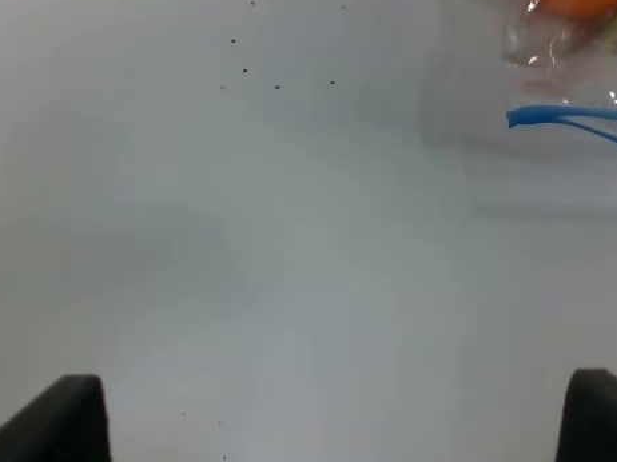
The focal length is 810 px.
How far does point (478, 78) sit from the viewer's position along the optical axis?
39.6 centimetres

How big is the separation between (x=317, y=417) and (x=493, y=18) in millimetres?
219

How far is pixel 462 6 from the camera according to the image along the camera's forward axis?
41.0 centimetres

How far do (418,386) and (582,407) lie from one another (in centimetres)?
22.2

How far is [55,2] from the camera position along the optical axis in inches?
15.97

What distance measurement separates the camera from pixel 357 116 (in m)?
0.39

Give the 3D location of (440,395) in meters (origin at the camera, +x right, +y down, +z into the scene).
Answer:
(0.053, 0.067, 0.329)

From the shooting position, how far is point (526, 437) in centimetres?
32.1

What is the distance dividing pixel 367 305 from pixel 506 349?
61 millimetres

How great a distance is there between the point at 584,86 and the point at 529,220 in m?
0.08

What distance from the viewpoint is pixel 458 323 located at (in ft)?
1.13

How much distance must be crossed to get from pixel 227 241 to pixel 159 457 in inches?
3.83

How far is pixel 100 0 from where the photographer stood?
40.6cm

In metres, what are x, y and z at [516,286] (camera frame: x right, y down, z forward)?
(0.091, 0.024, 0.354)

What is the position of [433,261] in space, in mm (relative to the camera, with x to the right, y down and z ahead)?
(55, 13, 358)

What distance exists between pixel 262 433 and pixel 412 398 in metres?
0.06

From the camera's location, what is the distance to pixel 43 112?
15.08 inches

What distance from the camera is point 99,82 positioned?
390mm
